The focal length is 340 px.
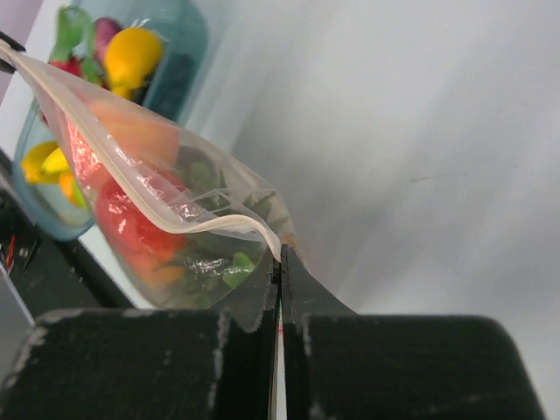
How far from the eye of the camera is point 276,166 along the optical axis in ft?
1.244

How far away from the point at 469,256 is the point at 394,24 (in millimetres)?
235

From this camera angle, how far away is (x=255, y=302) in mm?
85

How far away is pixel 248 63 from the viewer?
42.0 centimetres

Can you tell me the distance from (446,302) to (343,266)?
0.306ft

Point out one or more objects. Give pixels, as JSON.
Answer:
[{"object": "zipper strip", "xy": [121, 175]}]

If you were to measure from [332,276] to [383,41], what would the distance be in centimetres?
23.9

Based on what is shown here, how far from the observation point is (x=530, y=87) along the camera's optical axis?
0.909 feet

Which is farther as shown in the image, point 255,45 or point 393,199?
point 255,45

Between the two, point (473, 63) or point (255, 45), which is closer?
point (473, 63)

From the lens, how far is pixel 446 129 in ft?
0.994

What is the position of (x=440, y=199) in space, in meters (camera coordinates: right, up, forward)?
(0.137, 0.009, 0.297)

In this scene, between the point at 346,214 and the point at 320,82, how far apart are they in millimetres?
147

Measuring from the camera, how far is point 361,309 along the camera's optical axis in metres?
0.313

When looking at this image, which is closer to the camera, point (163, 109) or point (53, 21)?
point (163, 109)

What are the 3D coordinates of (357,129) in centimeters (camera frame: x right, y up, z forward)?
(7.4, 8.1, 34.2)

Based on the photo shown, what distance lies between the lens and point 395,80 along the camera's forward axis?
1.085ft

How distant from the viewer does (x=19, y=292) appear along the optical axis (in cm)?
58.2
